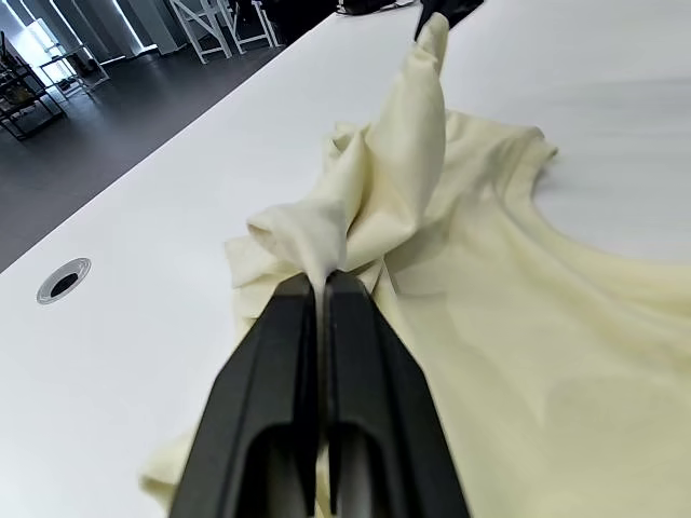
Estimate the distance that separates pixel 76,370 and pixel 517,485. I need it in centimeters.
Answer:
31.9 centimeters
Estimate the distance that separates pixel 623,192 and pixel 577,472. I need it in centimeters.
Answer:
17.8 centimeters
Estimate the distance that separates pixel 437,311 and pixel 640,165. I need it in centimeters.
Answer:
17.8 centimeters
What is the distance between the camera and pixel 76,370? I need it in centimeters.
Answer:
26.6 centimeters
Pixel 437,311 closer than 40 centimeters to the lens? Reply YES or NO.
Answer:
YES
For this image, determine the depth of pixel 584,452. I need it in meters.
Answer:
0.131 meters
